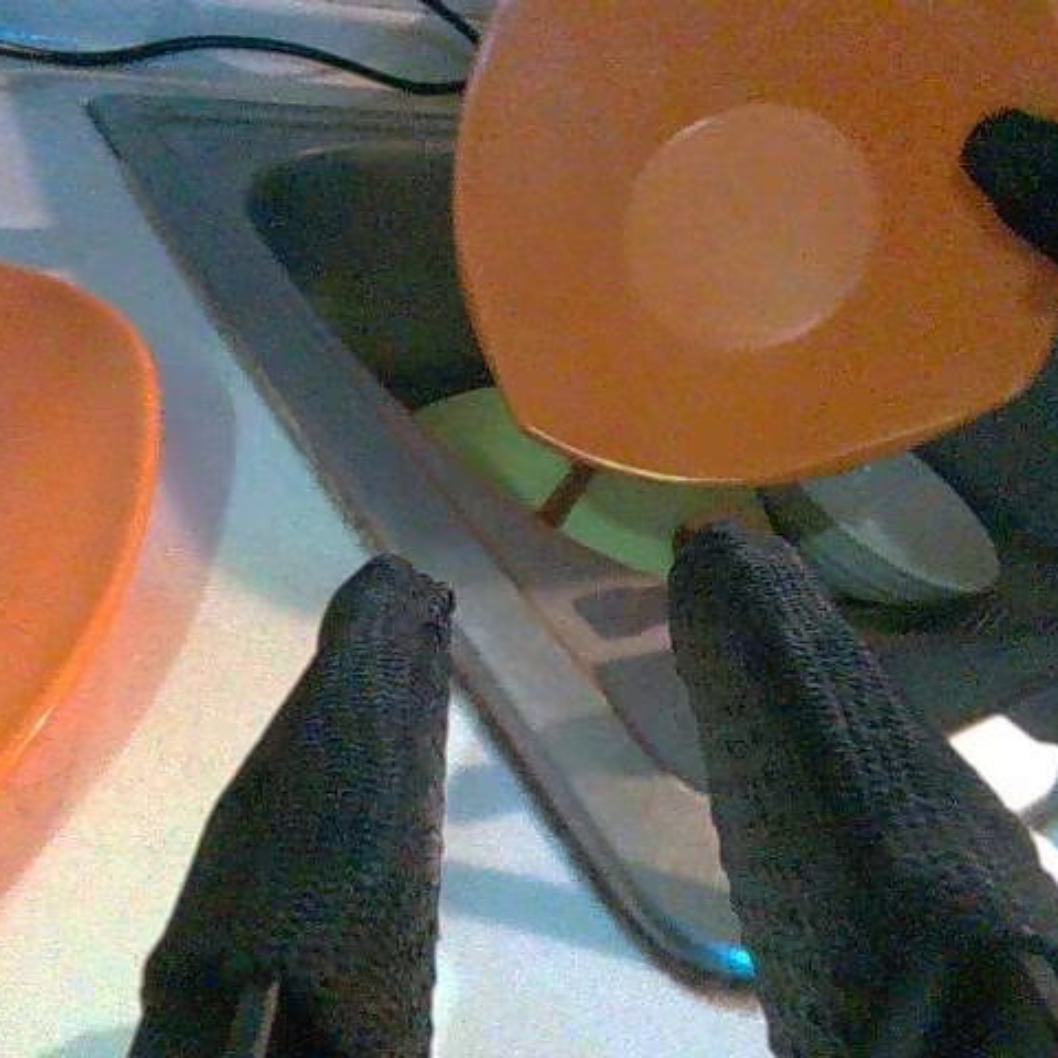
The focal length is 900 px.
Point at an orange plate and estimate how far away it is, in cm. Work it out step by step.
Pixel: (739, 270)
Edge pixels: (459, 241), (1017, 241)
Size in the image = 1017 - 459 = 558 px
Physical size ≈ 14.6 cm
Distance from the camera = focal length · physical size / size in the image = 900 · 14.6 / 558 = 23.5 cm
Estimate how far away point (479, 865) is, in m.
0.14
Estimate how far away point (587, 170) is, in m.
0.26
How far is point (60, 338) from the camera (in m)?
0.20
